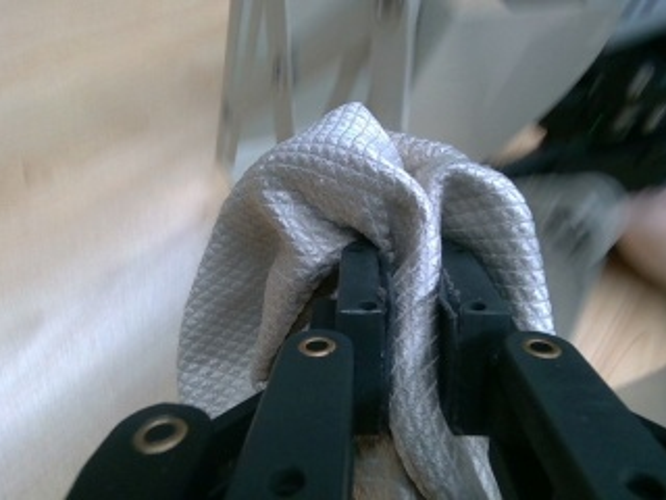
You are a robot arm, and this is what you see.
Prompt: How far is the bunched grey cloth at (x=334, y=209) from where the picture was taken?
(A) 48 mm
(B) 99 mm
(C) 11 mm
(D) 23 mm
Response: (B) 99 mm

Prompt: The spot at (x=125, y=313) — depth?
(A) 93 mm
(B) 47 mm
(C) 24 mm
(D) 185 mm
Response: (D) 185 mm

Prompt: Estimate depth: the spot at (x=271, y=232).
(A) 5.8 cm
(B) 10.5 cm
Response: (B) 10.5 cm

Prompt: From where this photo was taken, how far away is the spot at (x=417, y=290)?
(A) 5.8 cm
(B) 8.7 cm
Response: (B) 8.7 cm

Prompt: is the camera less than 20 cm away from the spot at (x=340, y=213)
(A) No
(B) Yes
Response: (B) Yes

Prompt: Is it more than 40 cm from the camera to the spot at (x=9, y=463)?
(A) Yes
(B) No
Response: (B) No

